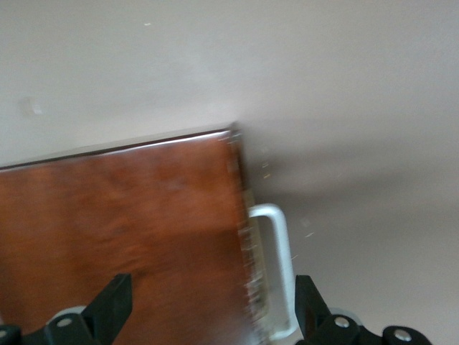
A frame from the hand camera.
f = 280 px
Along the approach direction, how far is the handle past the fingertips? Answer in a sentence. Projected onto the approach axis, the distance from the fingertips to the handle comes to 14.2 cm.
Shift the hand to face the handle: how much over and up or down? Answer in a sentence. To face the handle head-on, the hand should translate 5.3 cm to the right and 1.1 cm up.
